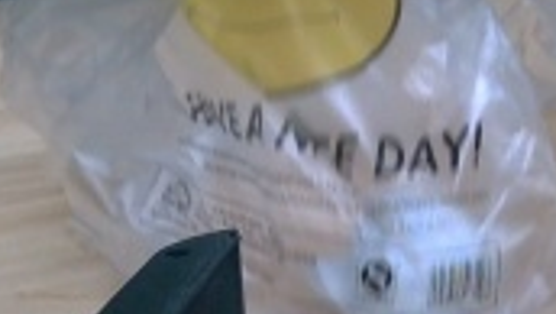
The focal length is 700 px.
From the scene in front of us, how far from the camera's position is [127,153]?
259mm

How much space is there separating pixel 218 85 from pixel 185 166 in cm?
3.0

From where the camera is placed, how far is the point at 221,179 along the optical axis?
0.796 feet

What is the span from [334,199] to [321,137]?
2.0 cm

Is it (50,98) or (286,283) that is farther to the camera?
(50,98)

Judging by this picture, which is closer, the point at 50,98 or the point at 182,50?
the point at 182,50

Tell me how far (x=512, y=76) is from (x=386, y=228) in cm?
7.3

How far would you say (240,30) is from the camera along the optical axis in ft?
0.792

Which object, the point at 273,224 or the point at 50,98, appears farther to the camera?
the point at 50,98

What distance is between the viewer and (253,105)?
0.777 feet

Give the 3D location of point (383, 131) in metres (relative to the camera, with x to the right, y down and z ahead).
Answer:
(0.035, -0.008, 0.231)

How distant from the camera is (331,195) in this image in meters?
0.231

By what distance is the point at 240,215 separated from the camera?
0.240 m

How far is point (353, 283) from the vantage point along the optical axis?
0.762 ft

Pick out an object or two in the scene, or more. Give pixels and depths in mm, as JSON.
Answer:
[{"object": "bag", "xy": [324, 127], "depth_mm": 231}]

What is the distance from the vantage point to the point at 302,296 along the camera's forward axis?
9.61 inches

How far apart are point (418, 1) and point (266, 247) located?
0.324ft

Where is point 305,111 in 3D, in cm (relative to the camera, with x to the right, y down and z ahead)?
(1.0, -1.4, 23.2)
